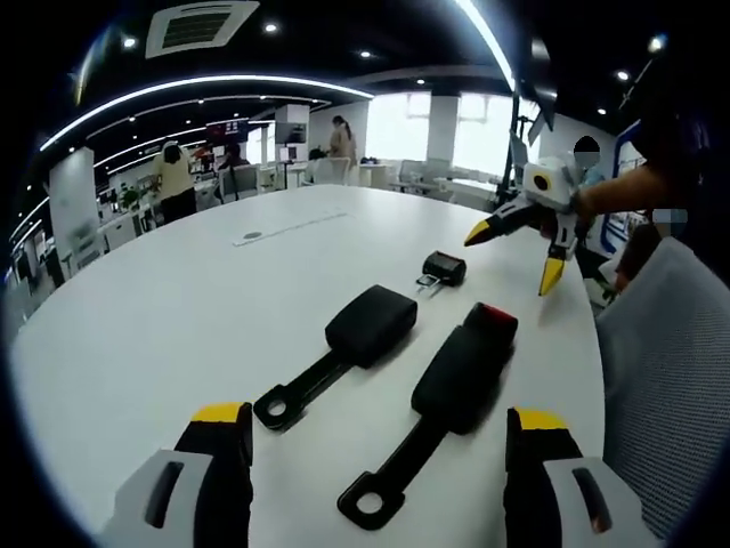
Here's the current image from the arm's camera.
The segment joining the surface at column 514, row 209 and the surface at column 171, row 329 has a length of 47 cm.
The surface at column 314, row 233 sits 44 cm from the camera.
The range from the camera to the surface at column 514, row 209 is 29 cm.
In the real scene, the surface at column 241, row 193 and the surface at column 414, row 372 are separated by 199 cm, point to point.
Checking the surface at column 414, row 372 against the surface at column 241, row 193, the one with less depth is the surface at column 414, row 372.
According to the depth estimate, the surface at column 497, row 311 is 21 cm from the camera.
